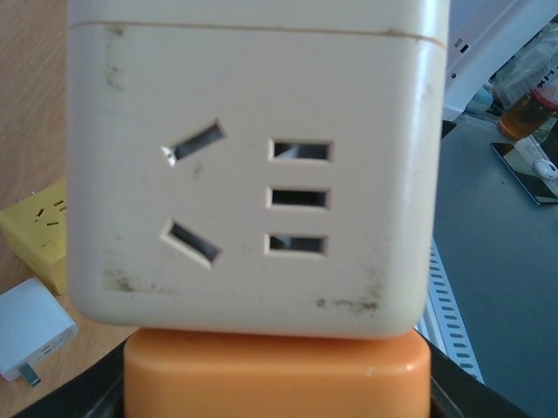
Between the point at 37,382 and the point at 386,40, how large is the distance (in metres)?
0.30

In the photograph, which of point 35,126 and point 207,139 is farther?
point 35,126

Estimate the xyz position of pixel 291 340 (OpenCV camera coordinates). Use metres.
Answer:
(0.003, 0.022, 0.057)

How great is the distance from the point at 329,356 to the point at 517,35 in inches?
15.33

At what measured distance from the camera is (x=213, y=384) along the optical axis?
5.1 cm

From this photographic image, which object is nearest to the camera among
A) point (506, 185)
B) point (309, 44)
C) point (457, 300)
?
point (309, 44)

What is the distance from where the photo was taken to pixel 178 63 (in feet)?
0.15

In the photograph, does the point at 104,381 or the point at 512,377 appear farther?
the point at 512,377

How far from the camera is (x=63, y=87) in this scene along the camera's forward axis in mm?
417

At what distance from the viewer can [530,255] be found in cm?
54.8

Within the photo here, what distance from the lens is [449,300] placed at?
43.0cm

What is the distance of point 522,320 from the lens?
455 millimetres

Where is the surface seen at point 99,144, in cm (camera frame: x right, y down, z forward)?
(-2.4, -0.9, 4.7)

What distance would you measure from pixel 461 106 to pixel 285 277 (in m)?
0.41

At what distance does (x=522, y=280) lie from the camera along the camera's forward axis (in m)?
0.50

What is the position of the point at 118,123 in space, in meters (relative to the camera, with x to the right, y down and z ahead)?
(-0.022, -0.011, 0.047)

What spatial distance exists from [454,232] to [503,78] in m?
0.65

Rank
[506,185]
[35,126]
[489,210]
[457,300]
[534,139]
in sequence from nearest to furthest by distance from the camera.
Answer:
[35,126] < [457,300] < [489,210] < [506,185] < [534,139]

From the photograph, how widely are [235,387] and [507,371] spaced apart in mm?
473

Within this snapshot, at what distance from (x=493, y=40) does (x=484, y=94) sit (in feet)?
1.84

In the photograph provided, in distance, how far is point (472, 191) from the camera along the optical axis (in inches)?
23.73

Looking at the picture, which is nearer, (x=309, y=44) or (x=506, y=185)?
(x=309, y=44)

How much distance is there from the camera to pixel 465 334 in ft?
1.33
